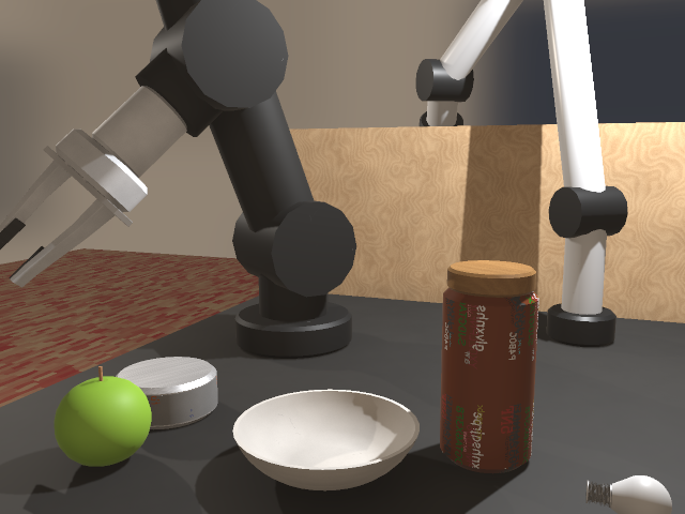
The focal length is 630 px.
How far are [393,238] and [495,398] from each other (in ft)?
1.745

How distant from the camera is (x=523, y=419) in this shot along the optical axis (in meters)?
0.424

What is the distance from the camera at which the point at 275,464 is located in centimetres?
37.8

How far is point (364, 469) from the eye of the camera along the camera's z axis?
1.240ft

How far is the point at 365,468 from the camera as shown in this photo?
378mm

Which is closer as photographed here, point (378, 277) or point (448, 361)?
point (448, 361)

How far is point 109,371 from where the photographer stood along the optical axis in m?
0.638

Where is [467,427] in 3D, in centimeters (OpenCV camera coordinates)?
(8.5, 11.6, 42.4)

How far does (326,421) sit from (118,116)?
335 millimetres

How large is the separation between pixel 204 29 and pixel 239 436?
13.92 inches

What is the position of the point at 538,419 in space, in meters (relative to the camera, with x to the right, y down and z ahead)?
(0.163, 0.134, 0.517)

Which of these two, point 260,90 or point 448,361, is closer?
point 448,361

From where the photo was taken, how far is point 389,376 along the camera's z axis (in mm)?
618

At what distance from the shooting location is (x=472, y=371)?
41.6 cm

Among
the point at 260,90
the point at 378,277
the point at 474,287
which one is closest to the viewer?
the point at 474,287

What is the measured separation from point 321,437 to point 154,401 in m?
0.135

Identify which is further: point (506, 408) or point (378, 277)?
point (378, 277)

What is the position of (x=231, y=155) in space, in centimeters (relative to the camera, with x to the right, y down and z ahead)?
(-11.5, -10.5, 65.1)

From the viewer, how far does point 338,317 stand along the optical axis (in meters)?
0.706

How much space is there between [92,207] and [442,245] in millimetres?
506

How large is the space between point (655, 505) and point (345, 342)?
39.5 cm

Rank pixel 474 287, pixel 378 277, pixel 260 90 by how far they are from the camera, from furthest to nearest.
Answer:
1. pixel 378 277
2. pixel 260 90
3. pixel 474 287

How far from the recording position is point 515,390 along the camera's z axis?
41.6 centimetres
